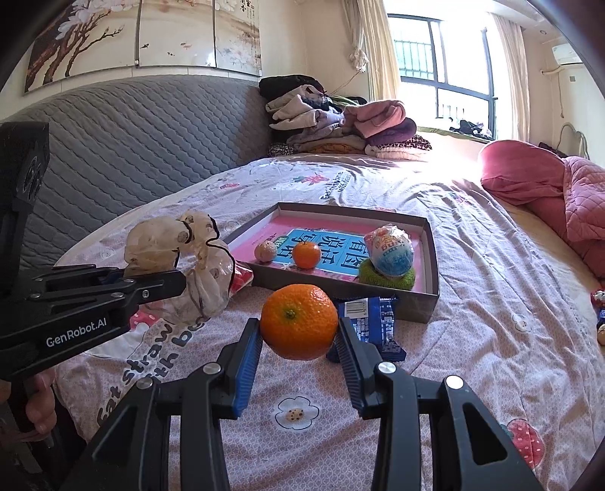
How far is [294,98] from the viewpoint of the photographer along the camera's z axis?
1143mm

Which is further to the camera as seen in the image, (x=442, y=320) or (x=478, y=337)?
(x=442, y=320)

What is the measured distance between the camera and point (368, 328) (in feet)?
0.613

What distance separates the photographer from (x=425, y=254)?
1.027 feet

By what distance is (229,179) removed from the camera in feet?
2.577

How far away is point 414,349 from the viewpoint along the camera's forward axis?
189mm

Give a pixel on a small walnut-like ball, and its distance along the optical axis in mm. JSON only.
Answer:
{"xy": [266, 251], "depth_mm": 320}

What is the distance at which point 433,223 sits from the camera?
0.413 m

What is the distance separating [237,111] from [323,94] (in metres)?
0.619

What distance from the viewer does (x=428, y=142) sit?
1063mm

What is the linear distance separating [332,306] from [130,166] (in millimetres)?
882

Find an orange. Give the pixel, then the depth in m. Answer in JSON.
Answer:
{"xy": [299, 321], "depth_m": 0.103}

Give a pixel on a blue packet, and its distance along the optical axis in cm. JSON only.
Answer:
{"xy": [373, 321], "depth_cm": 18.9}

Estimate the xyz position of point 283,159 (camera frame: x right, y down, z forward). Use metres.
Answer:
(-0.083, -0.509, 1.041)

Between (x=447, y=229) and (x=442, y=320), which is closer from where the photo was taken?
(x=442, y=320)

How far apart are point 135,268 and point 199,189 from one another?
2.366 ft

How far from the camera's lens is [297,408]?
15.5 centimetres

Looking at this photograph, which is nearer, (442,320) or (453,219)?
(442,320)

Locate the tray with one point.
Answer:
(431,264)

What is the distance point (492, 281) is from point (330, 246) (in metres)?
0.255

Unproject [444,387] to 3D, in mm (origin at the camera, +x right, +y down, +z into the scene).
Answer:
(51, 43, 61)

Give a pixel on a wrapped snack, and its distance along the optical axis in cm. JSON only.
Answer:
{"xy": [390, 253], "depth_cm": 24.0}
